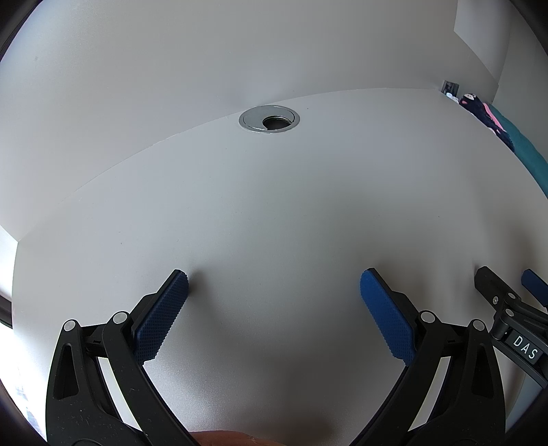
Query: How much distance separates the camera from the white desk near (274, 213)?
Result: 5.4 inches
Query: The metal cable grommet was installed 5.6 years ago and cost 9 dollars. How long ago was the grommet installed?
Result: The grommet was installed 5.6 years ago.
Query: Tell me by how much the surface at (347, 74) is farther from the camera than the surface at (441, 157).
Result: 2.5 inches
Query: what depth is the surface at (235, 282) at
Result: 4.4 inches
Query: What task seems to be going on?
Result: An open gripper is held over a mostly bare table, perhaps about to pick something up.
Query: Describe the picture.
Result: Black gripper fingers with blue pads are over a pale table that has a round metal cable grommet, with some teal and dark fabric at the upper right and part of a reddish object at the bottom edge.
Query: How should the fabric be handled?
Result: Pinch a fold and lift gently.
